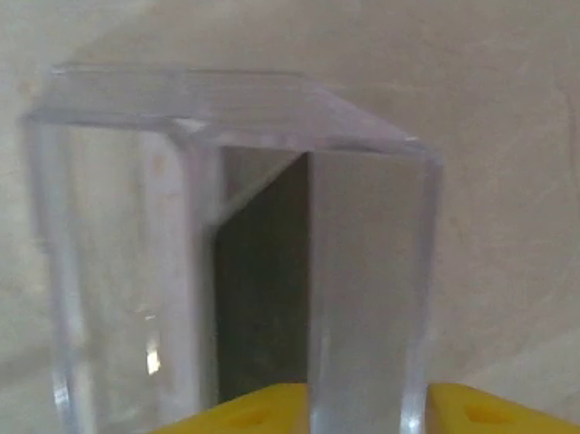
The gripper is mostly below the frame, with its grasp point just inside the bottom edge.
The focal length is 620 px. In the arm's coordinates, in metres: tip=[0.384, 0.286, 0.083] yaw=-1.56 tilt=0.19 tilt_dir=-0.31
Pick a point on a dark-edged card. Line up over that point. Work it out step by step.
Dark-edged card: pixel (262, 276)
Where the gripper would land: (349, 252)
Offset right in the image ≈ -0.022 m
Offset up in the image ≈ -0.006 m
Image right, in the arm's axes = (cos(yaw), sin(yaw)) = (cos(-1.56), sin(-1.56)) = (0.011, -1.000)
Image up, in the arm's axes = (-sin(yaw), cos(yaw)) = (1.000, 0.011)
Move = offset right × image right + offset up × image up = -0.022 × (0.011, -1.000) + (-0.006) × (1.000, 0.011) = (-0.006, 0.022) m
Target = tip + move = (0.384, 0.286) + (-0.006, 0.022) = (0.378, 0.308) m
Distance to move = √((-0.006)² + 0.022²) = 0.023 m
Lined up to begin with (within 0.02 m)? 0.023 ≥ 0.02, so no
